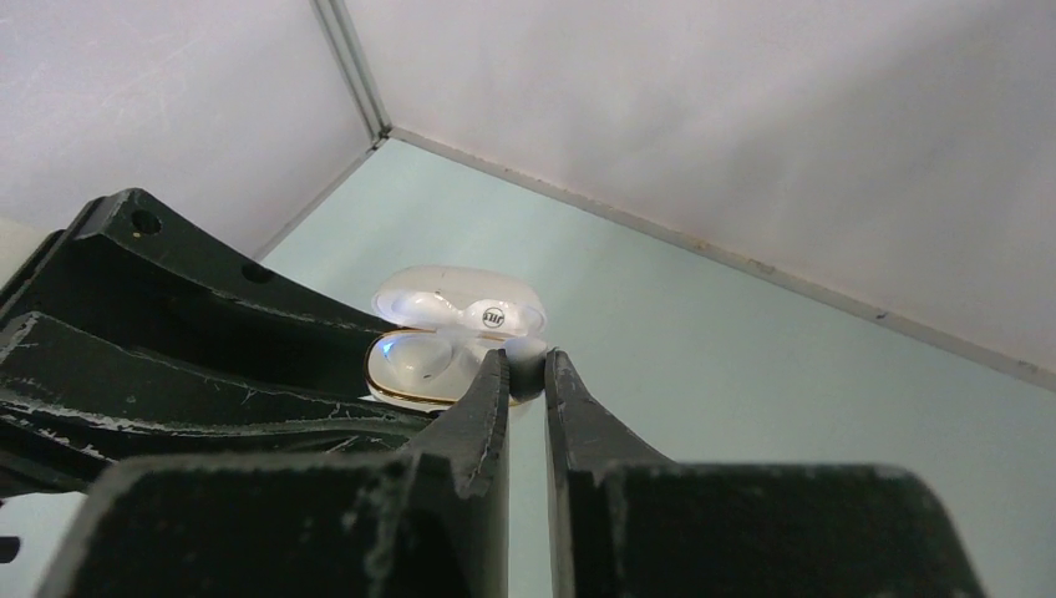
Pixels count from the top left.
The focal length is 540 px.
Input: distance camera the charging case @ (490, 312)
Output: From the viewpoint of this photo, the charging case @ (490, 312) is 6.2 inches away.
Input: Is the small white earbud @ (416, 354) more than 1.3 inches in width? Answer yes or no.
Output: No.
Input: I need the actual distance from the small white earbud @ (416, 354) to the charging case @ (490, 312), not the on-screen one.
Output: The direct distance between the small white earbud @ (416, 354) and the charging case @ (490, 312) works out to 1.0 inches.
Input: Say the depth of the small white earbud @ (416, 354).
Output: In this image, the depth of the small white earbud @ (416, 354) is roughly 6.3 inches.
